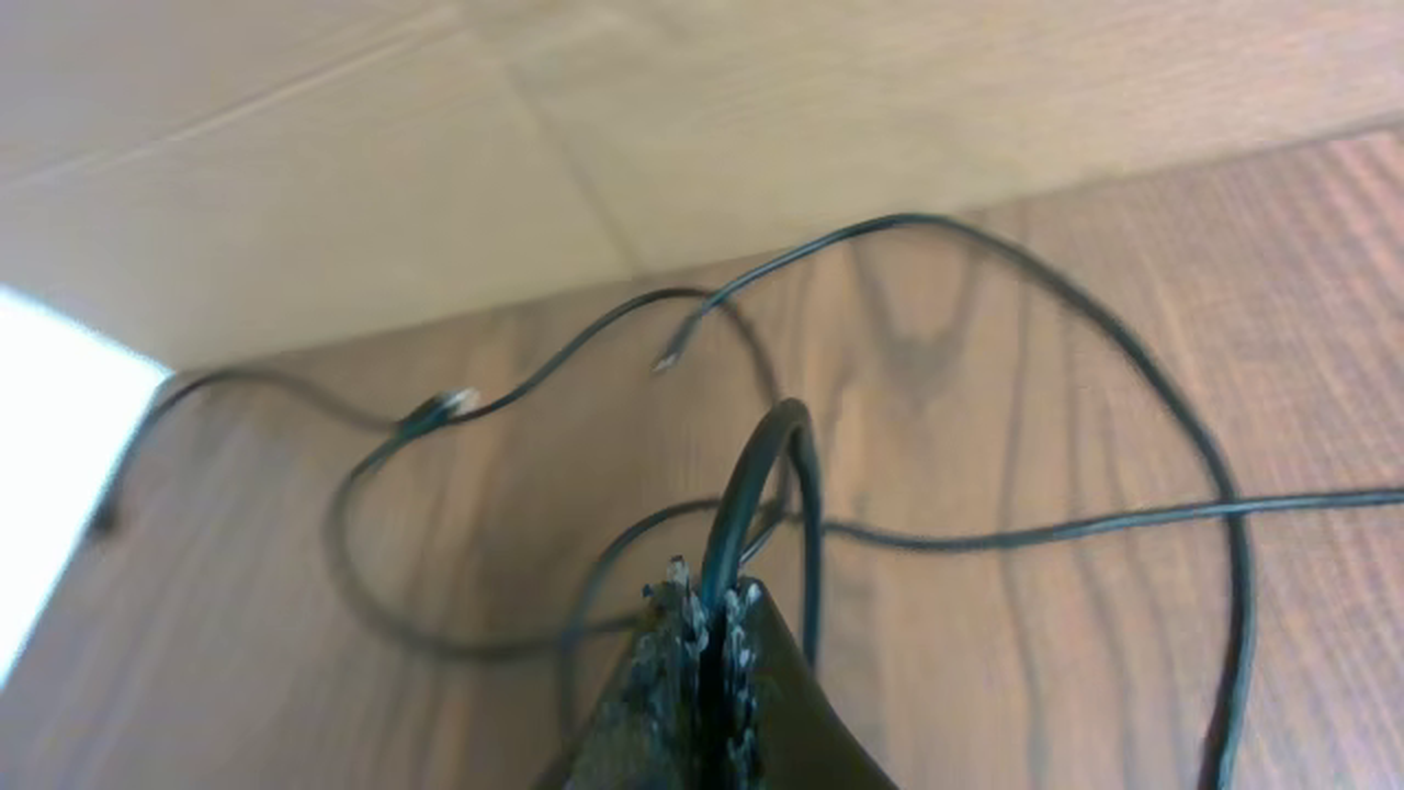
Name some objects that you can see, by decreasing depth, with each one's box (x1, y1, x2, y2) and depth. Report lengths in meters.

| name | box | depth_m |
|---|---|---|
| white panel | [0, 287, 167, 687] | 0.493 |
| black cable | [88, 366, 399, 538] | 0.483 |
| black cable | [555, 498, 720, 744] | 0.315 |
| black cable | [656, 213, 1255, 790] | 0.219 |

